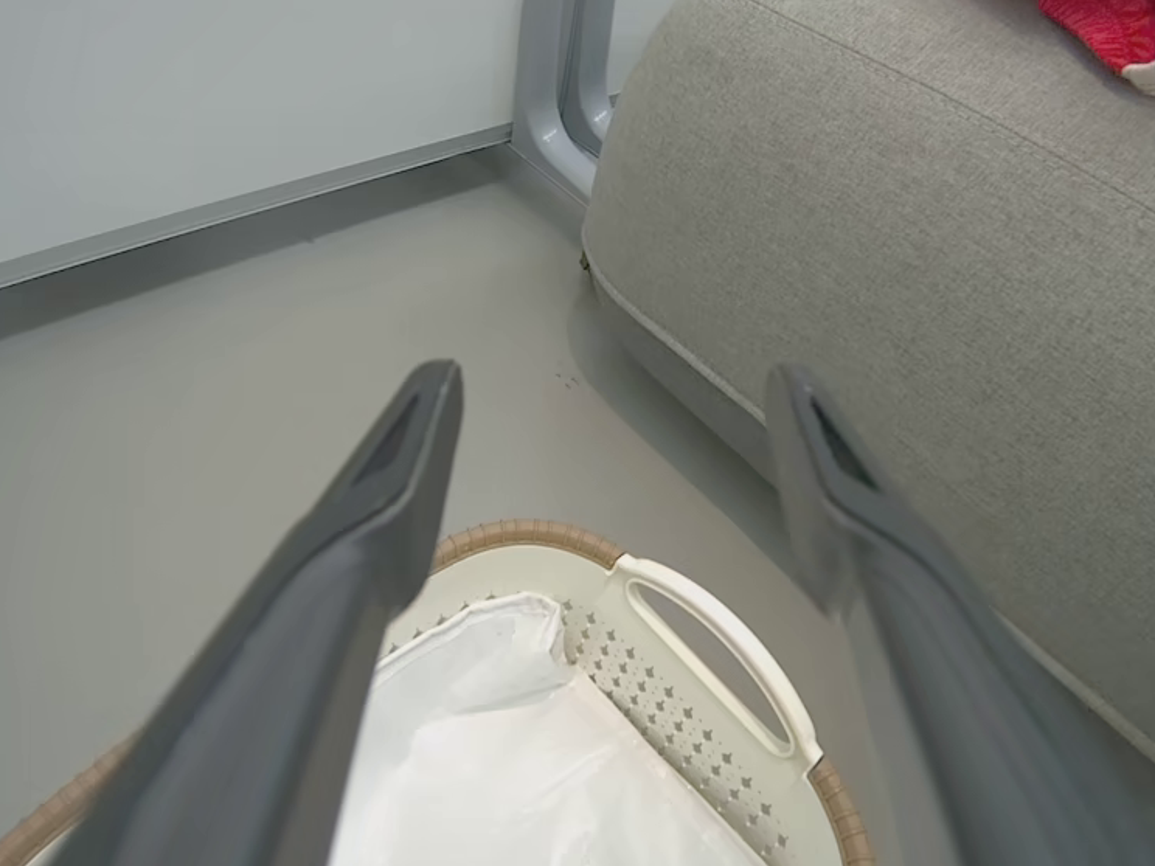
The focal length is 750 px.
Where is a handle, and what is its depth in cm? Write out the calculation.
Pixel: (795, 747)
Edge pixels: (628, 554), (821, 756)
Size in pixels = sqrt((821 - 628)^2 + (756 - 554)^2) = 279 px
Real size: about 11.8 cm
Depth = focal length * real size / size in pixels = 750 * 11.8 / 279 = 31.7 cm
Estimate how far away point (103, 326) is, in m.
0.582
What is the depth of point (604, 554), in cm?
35.7
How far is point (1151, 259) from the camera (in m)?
0.315
